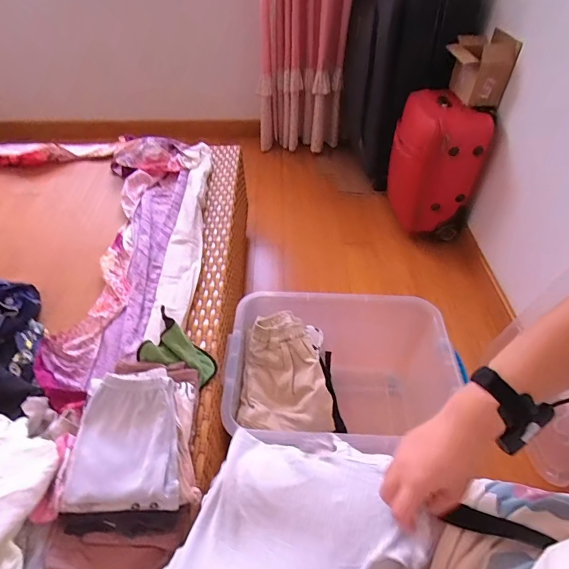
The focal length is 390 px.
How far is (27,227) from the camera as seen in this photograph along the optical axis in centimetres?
118.2

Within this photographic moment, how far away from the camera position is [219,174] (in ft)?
4.574

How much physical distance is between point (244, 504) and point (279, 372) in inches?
16.05

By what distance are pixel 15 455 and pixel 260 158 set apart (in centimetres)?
195.2

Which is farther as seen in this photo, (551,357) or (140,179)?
(140,179)

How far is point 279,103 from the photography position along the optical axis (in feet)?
7.227

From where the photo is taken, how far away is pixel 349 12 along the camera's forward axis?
1.808m

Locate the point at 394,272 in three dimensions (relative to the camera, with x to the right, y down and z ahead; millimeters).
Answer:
(498, -55, 1764)

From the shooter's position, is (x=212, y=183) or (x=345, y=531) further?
(x=212, y=183)

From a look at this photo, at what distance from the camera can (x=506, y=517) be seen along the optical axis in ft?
1.382

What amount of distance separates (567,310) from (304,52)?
203.5cm

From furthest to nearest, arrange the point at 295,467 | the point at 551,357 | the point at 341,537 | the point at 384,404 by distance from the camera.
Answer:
the point at 384,404 > the point at 295,467 > the point at 341,537 > the point at 551,357

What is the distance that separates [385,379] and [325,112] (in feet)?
5.210

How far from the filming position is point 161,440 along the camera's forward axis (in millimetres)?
623

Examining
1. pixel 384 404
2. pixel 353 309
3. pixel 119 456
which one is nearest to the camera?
pixel 119 456

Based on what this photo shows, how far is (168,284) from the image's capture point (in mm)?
977

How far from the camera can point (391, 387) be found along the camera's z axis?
1.201 m

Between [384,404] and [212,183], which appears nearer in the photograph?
[384,404]

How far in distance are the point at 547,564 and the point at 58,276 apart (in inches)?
44.71

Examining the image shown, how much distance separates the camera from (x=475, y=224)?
1.588 m

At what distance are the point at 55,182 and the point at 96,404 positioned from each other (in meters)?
0.979

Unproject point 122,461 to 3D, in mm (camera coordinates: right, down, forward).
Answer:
(-250, 272, 600)

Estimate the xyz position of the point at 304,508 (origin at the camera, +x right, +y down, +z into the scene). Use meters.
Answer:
(0.025, 0.284, 0.495)
